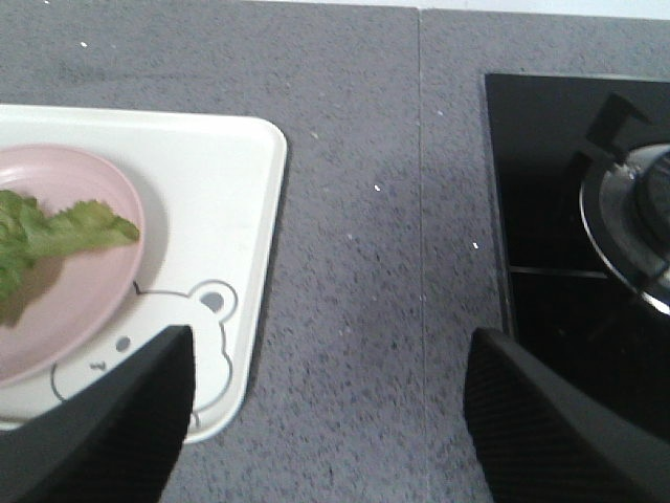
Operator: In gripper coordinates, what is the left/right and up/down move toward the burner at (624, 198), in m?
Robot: 0.222 m to the right and 0.048 m down
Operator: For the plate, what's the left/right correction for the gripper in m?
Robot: 0.181 m to the left
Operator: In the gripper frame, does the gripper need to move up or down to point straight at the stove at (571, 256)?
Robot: down
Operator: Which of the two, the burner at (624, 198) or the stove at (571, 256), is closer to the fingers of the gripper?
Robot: the stove
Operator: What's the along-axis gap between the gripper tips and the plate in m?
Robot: approx. 0.219 m
